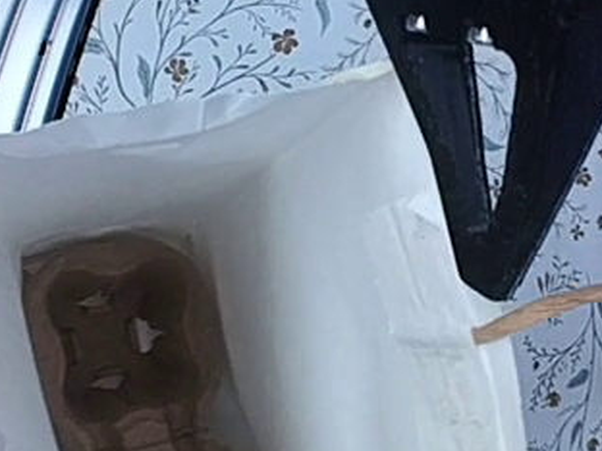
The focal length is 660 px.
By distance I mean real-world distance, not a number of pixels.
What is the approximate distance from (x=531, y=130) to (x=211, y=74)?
0.34 m

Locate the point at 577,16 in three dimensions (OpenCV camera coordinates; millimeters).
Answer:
(45, -34, 97)

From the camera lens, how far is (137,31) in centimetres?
42.2

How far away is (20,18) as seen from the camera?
0.41m

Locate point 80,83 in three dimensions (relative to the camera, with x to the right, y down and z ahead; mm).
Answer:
(-146, -90, 409)

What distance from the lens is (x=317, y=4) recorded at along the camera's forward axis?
45.2cm

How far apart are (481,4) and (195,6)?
35.3 centimetres

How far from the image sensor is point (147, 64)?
1.379ft

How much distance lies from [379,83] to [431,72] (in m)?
0.04

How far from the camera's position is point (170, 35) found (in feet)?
1.40

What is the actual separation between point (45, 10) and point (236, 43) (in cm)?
13.5

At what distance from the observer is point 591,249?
468mm

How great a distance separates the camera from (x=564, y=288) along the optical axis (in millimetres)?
458

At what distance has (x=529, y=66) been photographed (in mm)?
110

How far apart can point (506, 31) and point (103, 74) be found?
1.150ft

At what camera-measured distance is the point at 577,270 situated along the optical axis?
1.519 ft

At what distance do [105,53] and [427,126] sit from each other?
12.85 inches

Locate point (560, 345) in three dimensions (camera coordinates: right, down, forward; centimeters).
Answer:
(18.8, 9.1, 45.1)
